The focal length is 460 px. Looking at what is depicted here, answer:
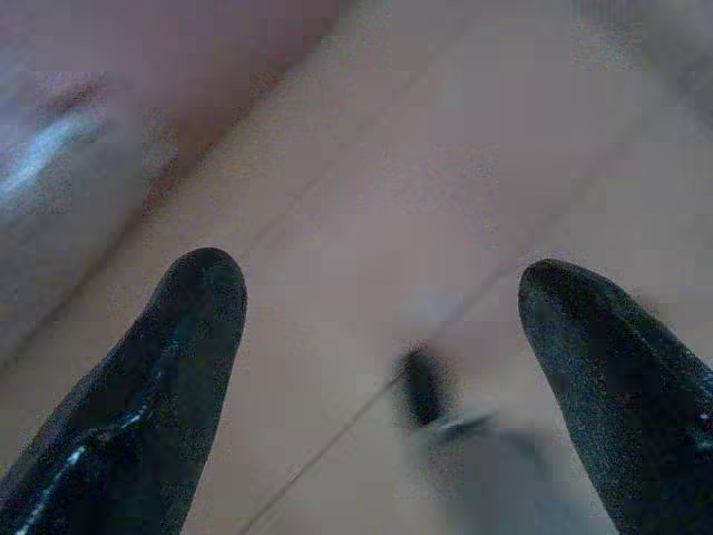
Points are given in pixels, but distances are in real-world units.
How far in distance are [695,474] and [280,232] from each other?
703 mm

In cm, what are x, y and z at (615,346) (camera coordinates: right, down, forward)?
(4.0, 1.2, 7.0)

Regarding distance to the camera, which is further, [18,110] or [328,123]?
[328,123]

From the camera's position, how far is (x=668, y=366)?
2.52 inches

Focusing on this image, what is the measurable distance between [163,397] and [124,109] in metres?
0.447

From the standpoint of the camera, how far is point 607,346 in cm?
7.2

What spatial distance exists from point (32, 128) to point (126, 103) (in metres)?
0.087

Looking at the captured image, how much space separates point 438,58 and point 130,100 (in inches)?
21.98

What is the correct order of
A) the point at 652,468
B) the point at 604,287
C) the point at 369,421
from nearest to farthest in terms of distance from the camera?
the point at 652,468 < the point at 604,287 < the point at 369,421

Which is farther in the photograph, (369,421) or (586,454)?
(369,421)

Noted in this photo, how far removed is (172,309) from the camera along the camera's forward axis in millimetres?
75

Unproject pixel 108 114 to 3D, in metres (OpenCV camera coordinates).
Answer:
(-0.233, -0.142, 0.415)

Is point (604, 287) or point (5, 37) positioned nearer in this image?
point (604, 287)

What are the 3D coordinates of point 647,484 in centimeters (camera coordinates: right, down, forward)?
(4.1, 3.1, 6.4)

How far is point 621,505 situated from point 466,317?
0.594 metres

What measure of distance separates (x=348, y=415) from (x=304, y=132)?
18.41 inches

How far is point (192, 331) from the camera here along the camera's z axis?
0.238 ft

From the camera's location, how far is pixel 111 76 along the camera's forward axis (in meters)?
0.388

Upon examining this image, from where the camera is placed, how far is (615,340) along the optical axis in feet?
0.233

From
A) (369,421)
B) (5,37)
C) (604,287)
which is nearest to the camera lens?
(604,287)

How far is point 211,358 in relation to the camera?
0.080m

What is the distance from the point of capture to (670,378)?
62 mm

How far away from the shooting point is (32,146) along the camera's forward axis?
374mm
